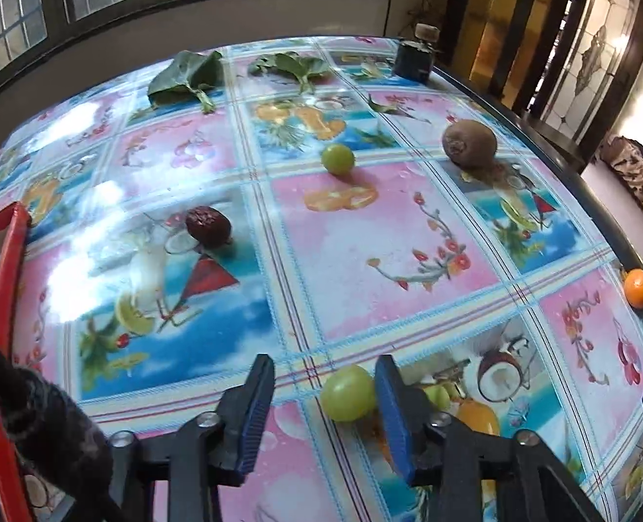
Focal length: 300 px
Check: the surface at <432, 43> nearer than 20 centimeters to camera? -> no
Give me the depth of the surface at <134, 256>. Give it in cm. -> 17.1
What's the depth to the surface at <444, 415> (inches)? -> 2.9
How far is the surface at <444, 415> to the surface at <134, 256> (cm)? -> 19.1
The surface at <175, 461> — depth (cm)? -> 5.5
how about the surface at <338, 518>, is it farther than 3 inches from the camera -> yes
